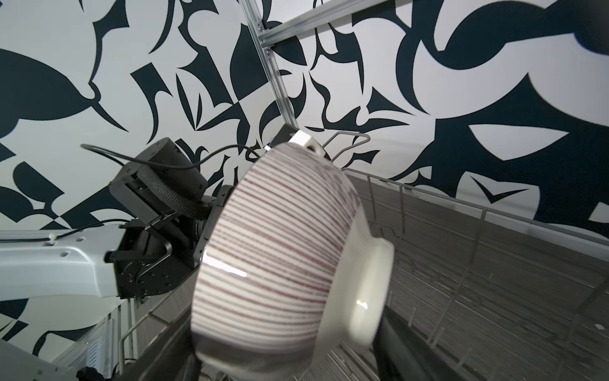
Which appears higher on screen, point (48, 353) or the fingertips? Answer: The fingertips.
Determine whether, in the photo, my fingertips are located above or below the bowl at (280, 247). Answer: Below.
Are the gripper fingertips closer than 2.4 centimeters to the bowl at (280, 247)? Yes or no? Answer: No.
